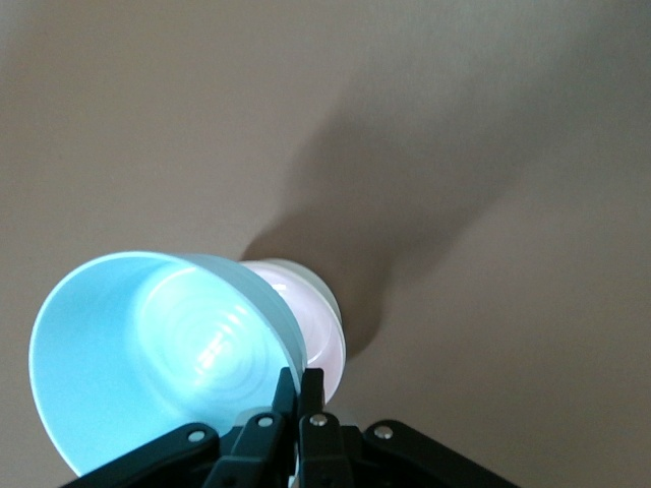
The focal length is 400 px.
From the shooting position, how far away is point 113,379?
182 millimetres

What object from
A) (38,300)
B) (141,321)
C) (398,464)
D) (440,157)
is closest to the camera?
(398,464)

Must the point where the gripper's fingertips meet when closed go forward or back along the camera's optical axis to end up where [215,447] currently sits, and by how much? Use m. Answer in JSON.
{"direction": "back", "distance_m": 0.055}

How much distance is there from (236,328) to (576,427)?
0.261 meters

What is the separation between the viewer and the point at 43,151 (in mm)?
309

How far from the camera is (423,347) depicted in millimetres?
290

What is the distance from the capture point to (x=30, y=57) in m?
0.291

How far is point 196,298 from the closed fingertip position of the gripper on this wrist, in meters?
0.069

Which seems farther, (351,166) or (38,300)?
(38,300)

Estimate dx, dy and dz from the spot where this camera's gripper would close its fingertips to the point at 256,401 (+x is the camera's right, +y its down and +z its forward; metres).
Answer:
(-0.025, 0.019, 0.036)

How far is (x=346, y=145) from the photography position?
0.267 m

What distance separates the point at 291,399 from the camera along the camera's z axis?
13.4 centimetres

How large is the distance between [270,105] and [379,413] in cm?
24.5

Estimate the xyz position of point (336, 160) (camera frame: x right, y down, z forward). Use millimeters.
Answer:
(6, -59, 270)

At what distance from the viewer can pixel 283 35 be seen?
257 millimetres

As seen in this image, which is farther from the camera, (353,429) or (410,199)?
(410,199)

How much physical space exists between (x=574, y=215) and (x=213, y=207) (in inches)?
9.71

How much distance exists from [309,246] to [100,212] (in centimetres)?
17.3

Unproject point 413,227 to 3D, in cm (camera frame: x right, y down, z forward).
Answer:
(5.9, -1.3, 27.2)

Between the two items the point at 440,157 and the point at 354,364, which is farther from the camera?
the point at 354,364

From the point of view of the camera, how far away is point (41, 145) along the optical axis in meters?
0.308

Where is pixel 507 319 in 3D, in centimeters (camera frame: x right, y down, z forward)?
(12.6, 5.2, 27.6)

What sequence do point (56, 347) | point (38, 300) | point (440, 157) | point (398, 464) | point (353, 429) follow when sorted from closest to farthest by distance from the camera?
point (398, 464), point (353, 429), point (56, 347), point (440, 157), point (38, 300)

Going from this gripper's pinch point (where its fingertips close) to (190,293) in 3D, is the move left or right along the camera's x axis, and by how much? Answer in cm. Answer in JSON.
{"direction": "left", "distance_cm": 5.6}

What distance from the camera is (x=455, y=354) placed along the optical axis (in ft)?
0.946

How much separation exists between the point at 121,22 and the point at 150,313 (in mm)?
213

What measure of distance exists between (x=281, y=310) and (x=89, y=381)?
3.65 inches
